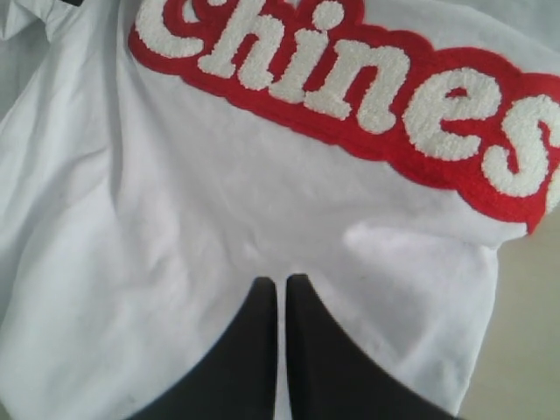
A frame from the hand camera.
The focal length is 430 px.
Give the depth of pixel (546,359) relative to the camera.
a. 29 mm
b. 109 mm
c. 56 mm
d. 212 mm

d

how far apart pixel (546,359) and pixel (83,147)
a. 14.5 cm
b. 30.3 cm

b

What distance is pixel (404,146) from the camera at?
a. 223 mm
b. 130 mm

a

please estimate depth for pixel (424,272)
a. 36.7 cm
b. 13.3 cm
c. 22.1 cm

c

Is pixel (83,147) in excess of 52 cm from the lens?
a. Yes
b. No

b

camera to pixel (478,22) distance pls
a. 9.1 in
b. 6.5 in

a

